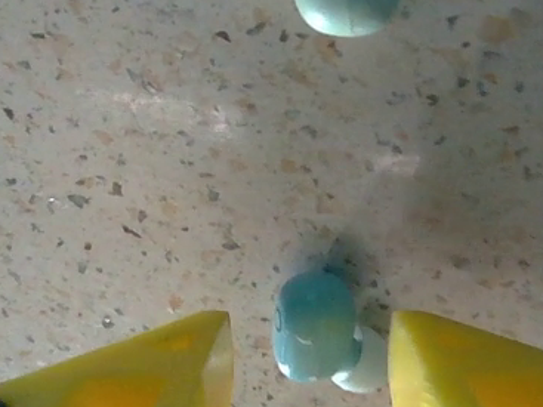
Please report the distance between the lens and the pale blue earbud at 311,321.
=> 10.0 cm.
